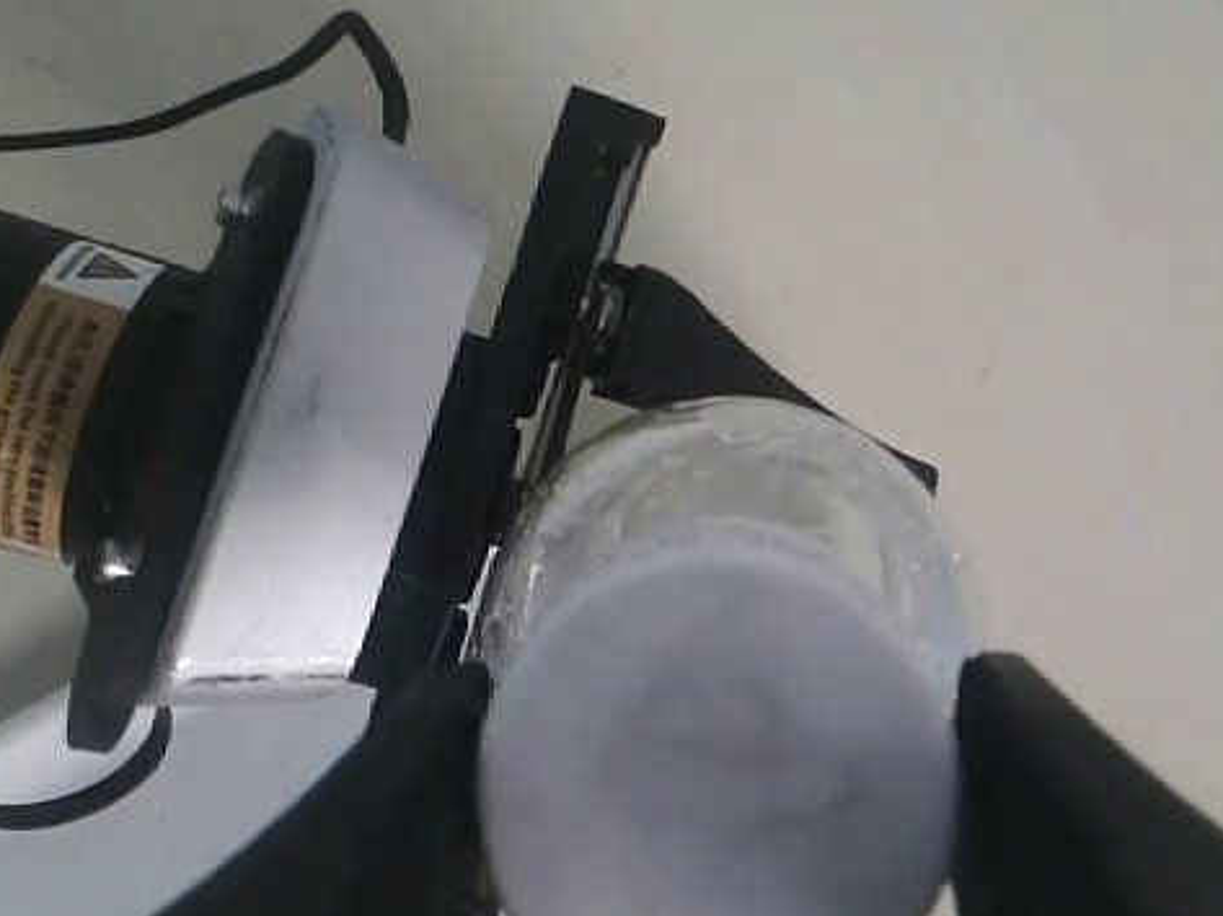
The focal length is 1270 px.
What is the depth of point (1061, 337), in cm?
35.8
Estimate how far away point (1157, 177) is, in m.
0.372
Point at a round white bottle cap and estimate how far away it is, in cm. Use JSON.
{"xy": [714, 824], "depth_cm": 10.4}
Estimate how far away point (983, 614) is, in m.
0.338
